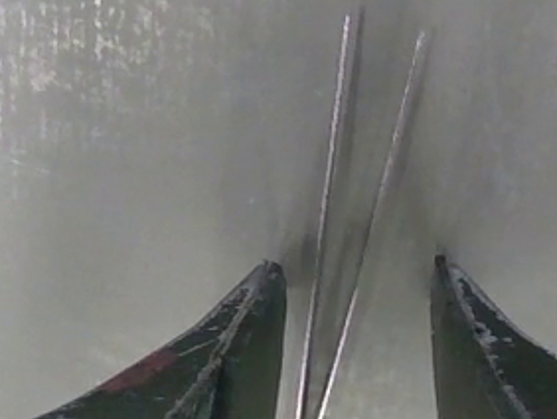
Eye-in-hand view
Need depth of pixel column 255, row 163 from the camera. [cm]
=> Pixel column 255, row 163 sits about 14.8 cm away.
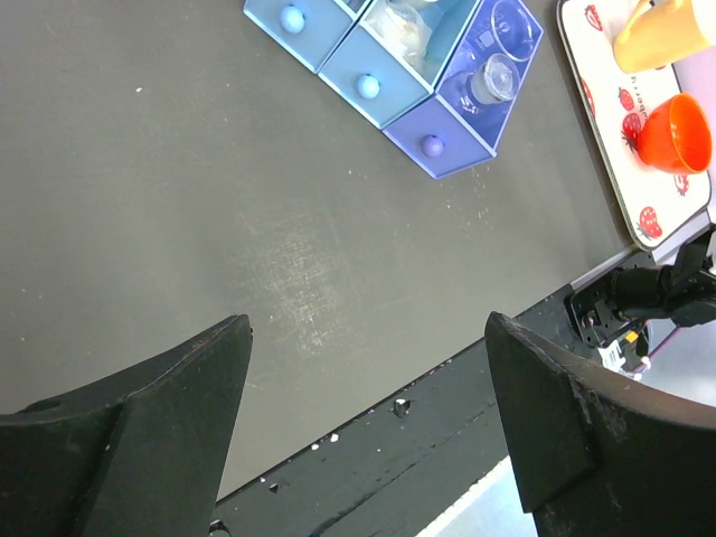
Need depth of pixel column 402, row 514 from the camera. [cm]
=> Pixel column 402, row 514 sits about 36.2 cm away.
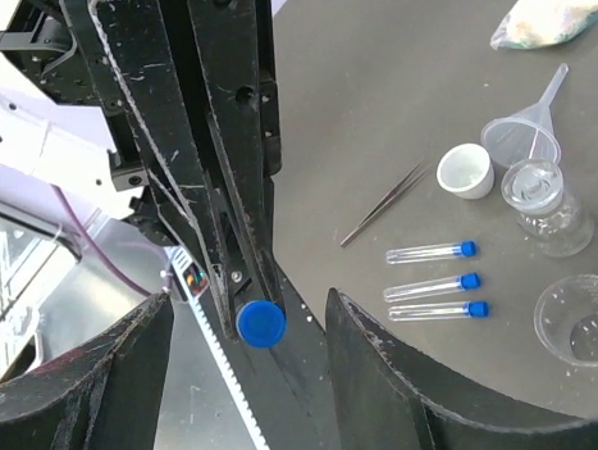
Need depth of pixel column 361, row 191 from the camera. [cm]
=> Pixel column 361, row 191 sits about 55.3 cm away.
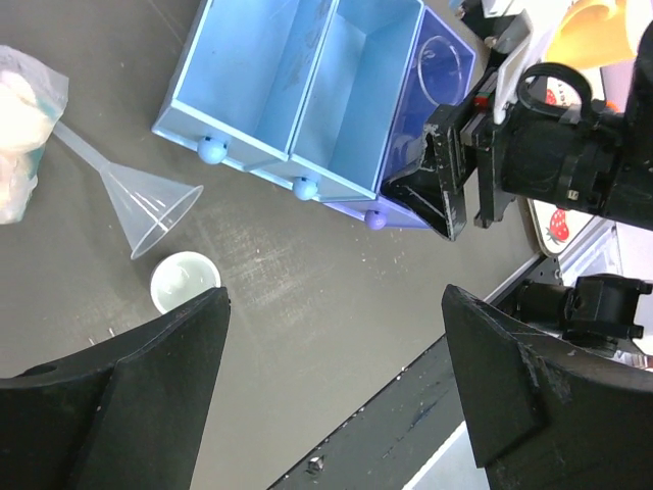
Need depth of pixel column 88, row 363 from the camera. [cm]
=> Pixel column 88, row 363 sits about 7.8 cm away.
